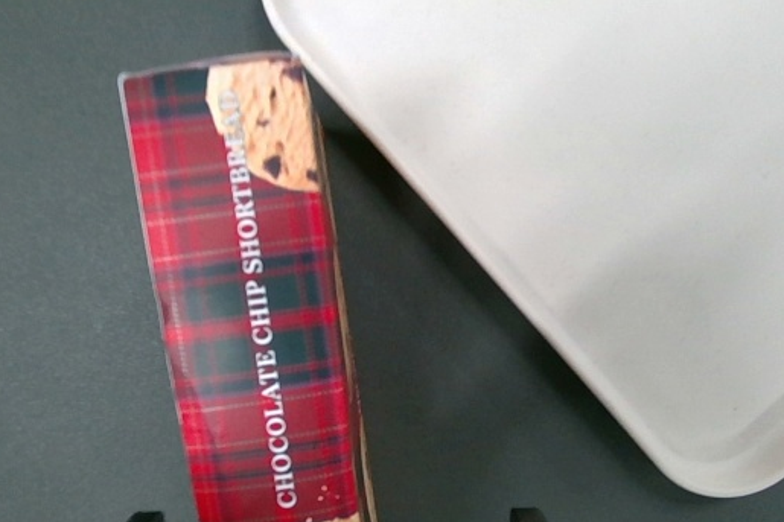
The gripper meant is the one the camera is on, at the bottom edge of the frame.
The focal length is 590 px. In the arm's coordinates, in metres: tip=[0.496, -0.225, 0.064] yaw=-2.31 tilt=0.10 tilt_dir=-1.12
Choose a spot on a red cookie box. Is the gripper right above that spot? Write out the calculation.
Red cookie box: pixel (264, 378)
Where the gripper would land: (333, 512)
Gap right in the image ≈ -0.013 m
Gap up in the image ≈ 0.042 m
Image right, in the arm's axes = (cos(yaw), sin(yaw)) = (cos(-2.31), sin(-2.31)) = (-0.674, -0.739)
Image up, in the arm's axes = (-sin(yaw), cos(yaw)) = (0.739, -0.674)
Move = gap right * image right + gap up * image up = -0.013 * (-0.674, -0.739) + 0.042 * (0.739, -0.674) = (0.040, -0.019) m
Target = tip + move = (0.496, -0.225) + (0.040, -0.019) = (0.536, -0.244) m
Distance to move = sqrt(0.040^2 + (-0.019)^2) = 0.044 m
Lined up (within 0.02 m)? 0.044 >= 0.02, so no
